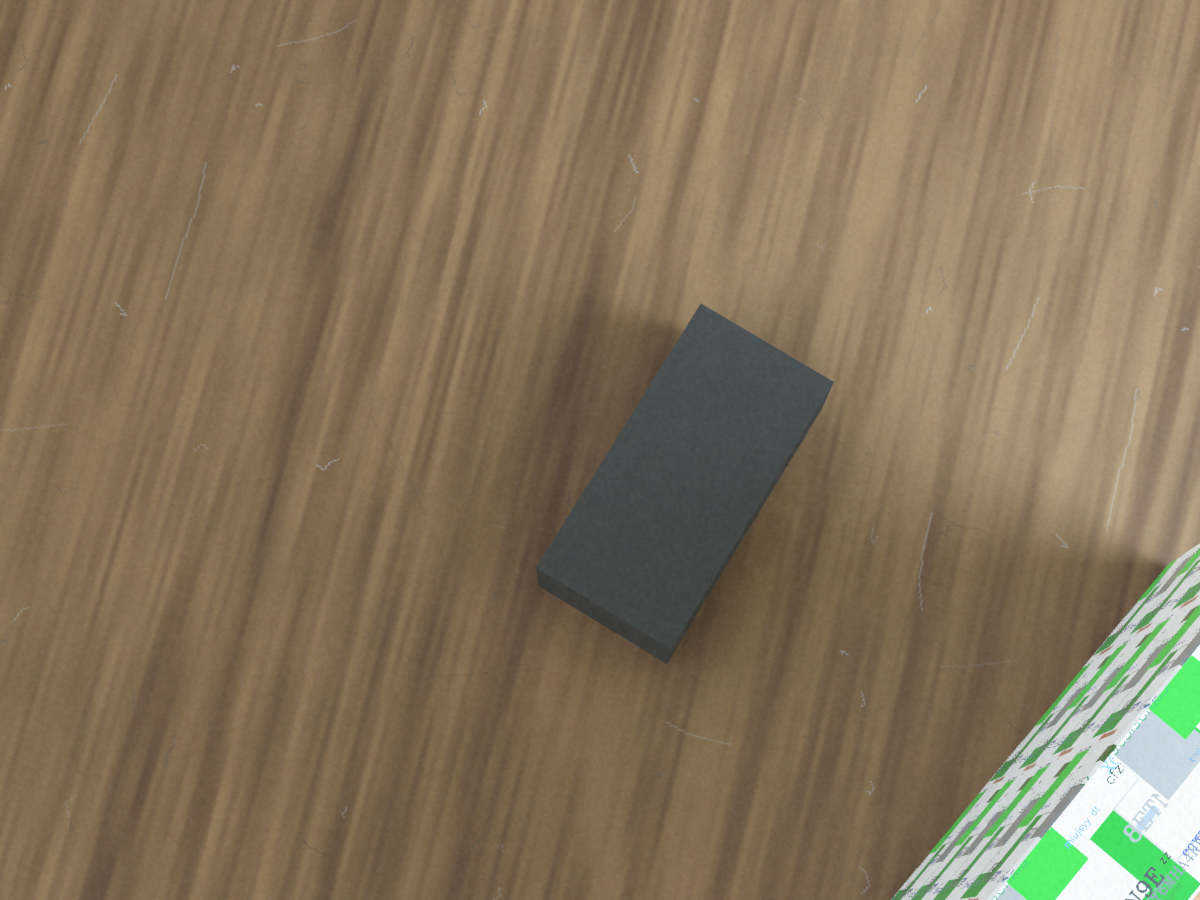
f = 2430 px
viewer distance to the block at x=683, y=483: 0.758 m
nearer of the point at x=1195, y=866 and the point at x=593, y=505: the point at x=1195, y=866
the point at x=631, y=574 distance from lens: 0.753 m
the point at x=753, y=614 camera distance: 0.789 m
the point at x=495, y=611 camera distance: 0.789 m
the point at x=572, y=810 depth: 0.776 m
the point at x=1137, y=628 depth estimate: 0.725 m
